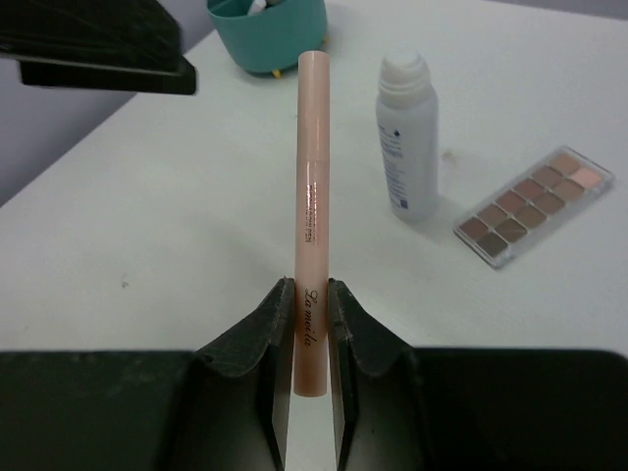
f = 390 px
Can you tell me whether the spot at pixel (359, 123) or the spot at pixel (70, 110) is closer to the camera?
spot at pixel (359, 123)
Can you tell me whether the spot at pixel (392, 238) or the spot at pixel (498, 434) is closer to the camera?
spot at pixel (498, 434)
Can you tell me whether the spot at pixel (362, 229) or the spot at pixel (381, 423) is closer to the camera?
spot at pixel (381, 423)
